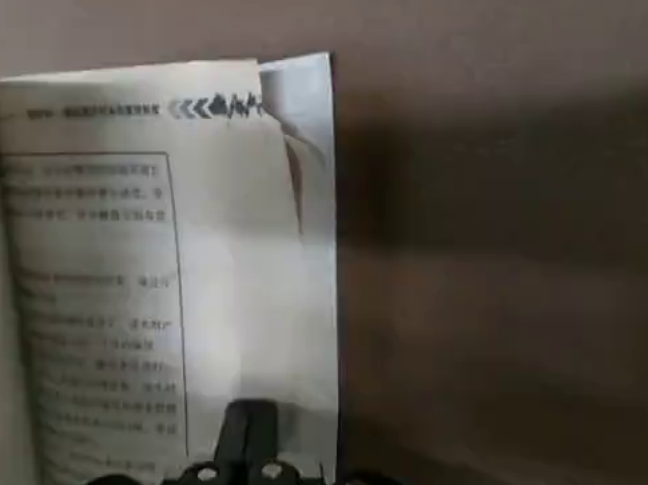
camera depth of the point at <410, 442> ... 0.128 m
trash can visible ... 0
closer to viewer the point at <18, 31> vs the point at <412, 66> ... the point at <412, 66>
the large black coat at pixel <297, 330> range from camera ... large black coat not found
